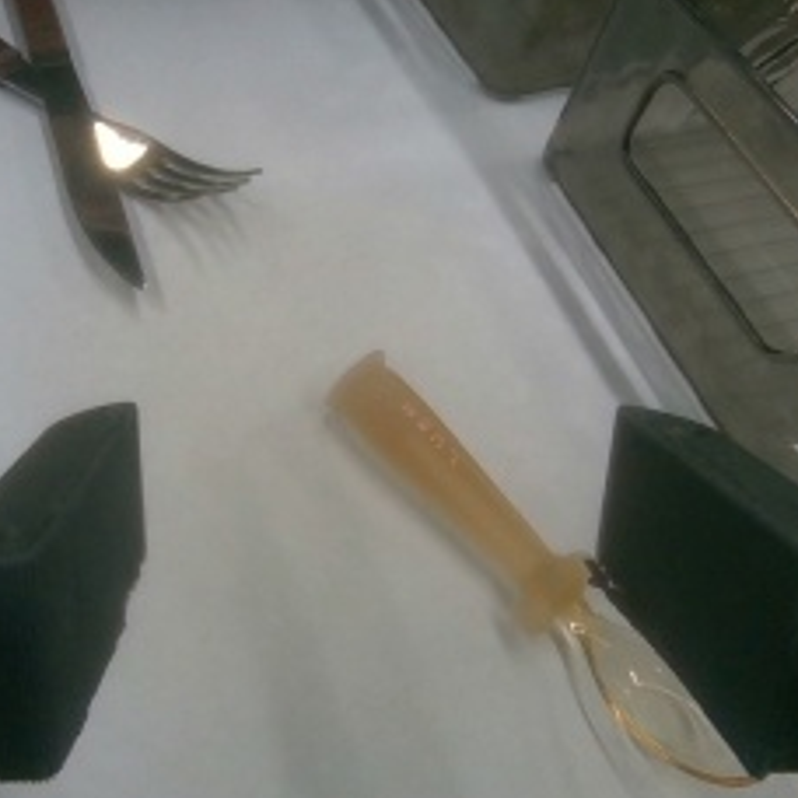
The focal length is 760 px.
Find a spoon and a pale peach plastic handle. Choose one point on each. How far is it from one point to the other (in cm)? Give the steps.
Spoon: pixel (652, 708), depth ≈ 17.9 cm
Pale peach plastic handle: pixel (379, 404), depth ≈ 19.8 cm
Difference across the image ≈ 9.5 cm
Depth difference = 19.8 − 17.9 = 1.9 cm
Total distance = √(difference across the image² + depth difference²) = √(9.5² + 1.9²) = 9.7 cm
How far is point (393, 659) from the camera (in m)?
0.18
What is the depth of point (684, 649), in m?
0.08
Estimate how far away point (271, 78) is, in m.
0.28
